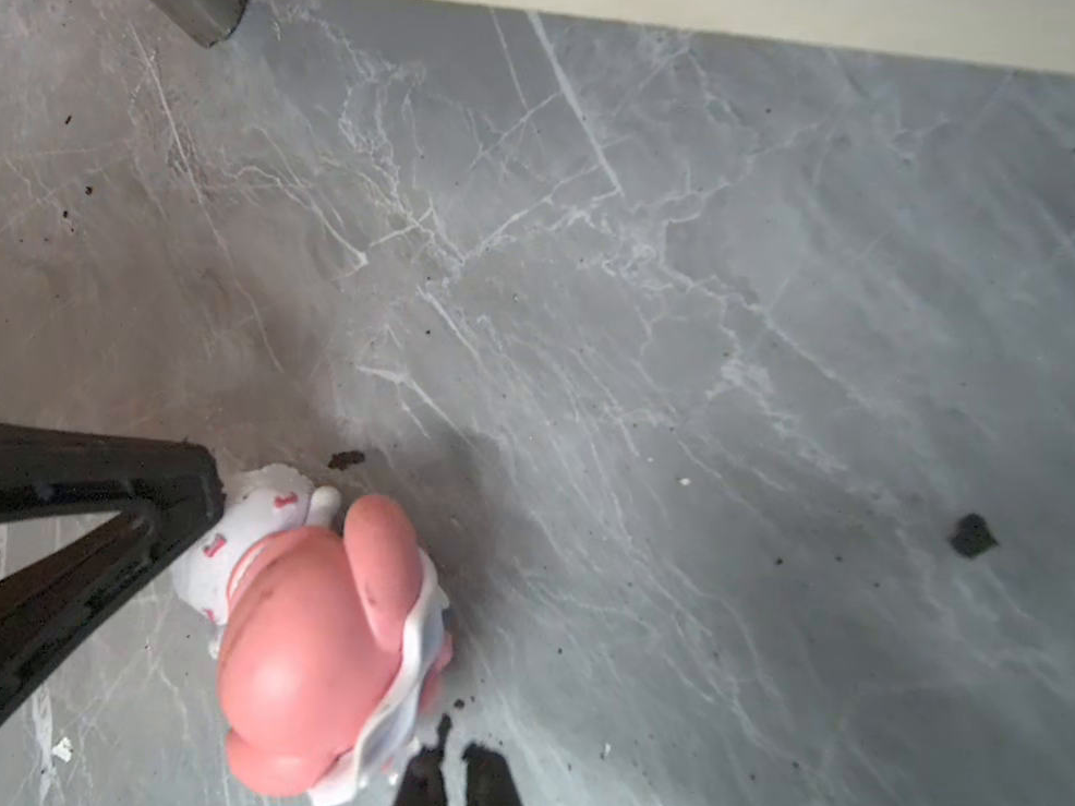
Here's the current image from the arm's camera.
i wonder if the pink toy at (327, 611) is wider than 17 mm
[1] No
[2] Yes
[2] Yes
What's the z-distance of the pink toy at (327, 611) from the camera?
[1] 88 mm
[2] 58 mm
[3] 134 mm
[3] 134 mm
